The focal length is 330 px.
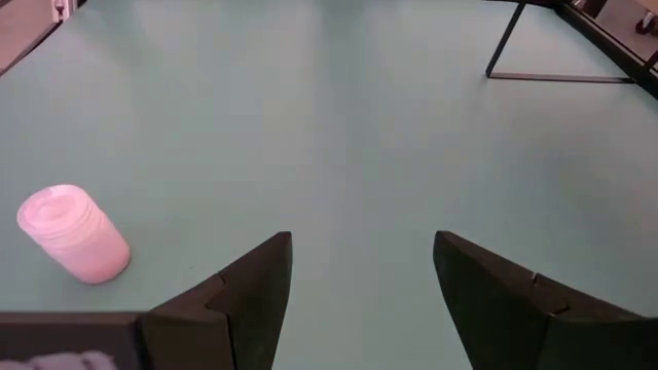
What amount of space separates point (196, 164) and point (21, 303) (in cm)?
13.9

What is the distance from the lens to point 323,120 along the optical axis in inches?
12.72

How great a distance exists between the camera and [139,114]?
0.309m

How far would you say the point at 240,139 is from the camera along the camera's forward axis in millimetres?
299

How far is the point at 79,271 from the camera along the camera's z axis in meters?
0.194

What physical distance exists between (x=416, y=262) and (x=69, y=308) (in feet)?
0.726

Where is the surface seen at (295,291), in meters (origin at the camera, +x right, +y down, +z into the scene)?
(-0.023, 0.068, 0.215)

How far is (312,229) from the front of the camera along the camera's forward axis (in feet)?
0.803

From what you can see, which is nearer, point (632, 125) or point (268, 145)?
point (268, 145)

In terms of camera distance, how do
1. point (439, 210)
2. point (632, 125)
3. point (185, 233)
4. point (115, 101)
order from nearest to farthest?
point (185, 233) → point (439, 210) → point (115, 101) → point (632, 125)

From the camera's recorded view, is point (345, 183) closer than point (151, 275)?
No

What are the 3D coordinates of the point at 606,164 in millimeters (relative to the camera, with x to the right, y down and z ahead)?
(266, -21, 317)

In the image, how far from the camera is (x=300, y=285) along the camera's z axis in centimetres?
21.8

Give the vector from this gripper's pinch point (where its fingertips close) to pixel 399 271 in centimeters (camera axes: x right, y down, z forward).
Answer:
(3.7, 4.0, 12.0)

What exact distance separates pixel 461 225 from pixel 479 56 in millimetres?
279

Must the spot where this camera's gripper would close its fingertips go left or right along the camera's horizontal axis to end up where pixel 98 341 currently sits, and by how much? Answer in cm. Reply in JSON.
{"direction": "left", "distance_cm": 3.5}

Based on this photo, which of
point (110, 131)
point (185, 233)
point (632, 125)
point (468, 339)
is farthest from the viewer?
point (632, 125)

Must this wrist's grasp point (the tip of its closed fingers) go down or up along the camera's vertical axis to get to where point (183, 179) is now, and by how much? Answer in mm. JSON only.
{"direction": "up", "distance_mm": 24}

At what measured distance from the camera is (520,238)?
10.04 inches

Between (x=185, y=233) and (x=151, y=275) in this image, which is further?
(x=185, y=233)

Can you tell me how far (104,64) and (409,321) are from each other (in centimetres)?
39.3

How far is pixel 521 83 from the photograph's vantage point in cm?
39.7

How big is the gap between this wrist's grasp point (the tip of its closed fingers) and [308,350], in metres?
0.116

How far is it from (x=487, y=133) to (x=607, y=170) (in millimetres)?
114

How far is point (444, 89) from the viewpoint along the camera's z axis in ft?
1.229

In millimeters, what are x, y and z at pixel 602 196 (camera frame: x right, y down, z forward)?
(241, 9, 290)

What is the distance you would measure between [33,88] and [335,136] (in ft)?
0.971
